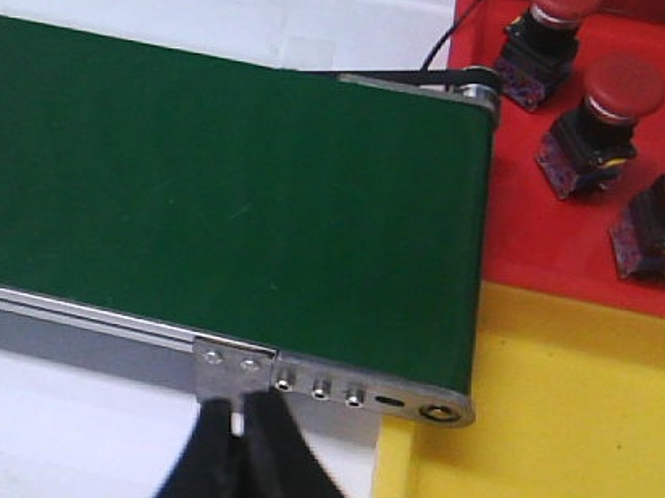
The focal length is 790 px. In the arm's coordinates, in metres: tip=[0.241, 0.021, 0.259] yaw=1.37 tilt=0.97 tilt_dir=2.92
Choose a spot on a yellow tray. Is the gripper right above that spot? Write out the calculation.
Yellow tray: at (596, 489)
Where the gripper would land: below the image
Gap right in the image ≈ 0.161 m
Gap up in the image ≈ 0.073 m
Image right, in the arm's axes = (cos(yaw), sin(yaw)) = (cos(1.37), sin(1.37)) = (0.199, 0.980)
Image up, in the arm's axes = (-sin(yaw), cos(yaw)) = (-0.980, 0.199)
Move = gap right · image right + gap up · image up = 0.161 · (0.199, 0.980) + 0.073 · (-0.980, 0.199) = (-0.040, 0.172) m
New position = tip + move = (0.241, 0.021) + (-0.040, 0.172) = (0.201, 0.193) m
Distance to move = √((-0.040)² + 0.172²) = 0.177 m
Lined up (within 0.02 m)? 0.177 ≥ 0.02, so no
